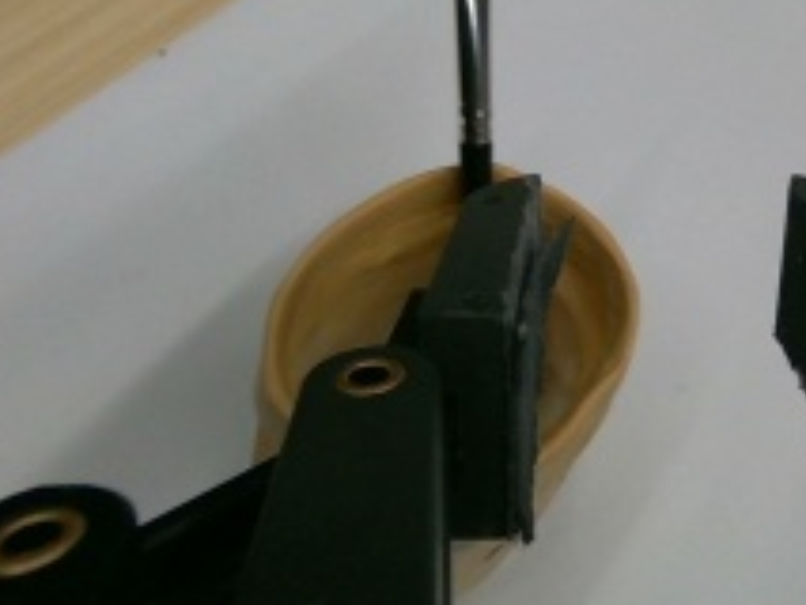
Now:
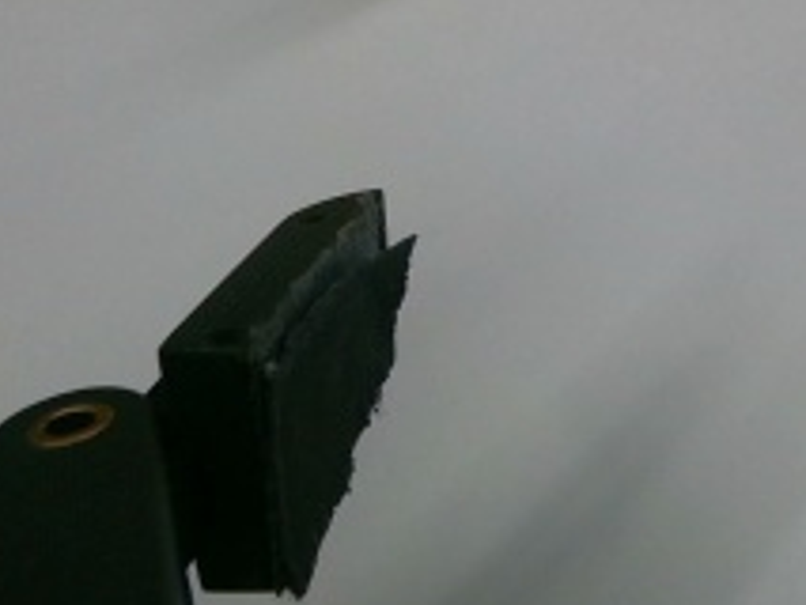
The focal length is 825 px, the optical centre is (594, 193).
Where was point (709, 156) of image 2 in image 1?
out of view
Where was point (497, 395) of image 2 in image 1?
out of view
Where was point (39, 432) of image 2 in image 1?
on the gripper
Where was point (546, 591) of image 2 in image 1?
out of view
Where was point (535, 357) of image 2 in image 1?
out of view
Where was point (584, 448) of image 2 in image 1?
out of view
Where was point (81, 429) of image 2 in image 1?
on the gripper
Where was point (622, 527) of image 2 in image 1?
out of view
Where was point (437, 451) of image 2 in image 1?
out of view
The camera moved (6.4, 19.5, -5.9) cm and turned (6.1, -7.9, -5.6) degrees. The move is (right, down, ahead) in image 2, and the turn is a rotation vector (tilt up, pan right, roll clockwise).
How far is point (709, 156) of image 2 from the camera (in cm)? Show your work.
Match in image 1: out of view, so can't triangulate
Depth ≈ 23.1 cm
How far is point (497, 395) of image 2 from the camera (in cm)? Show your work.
Match in image 1: out of view, so can't triangulate
Depth ≈ 17.9 cm
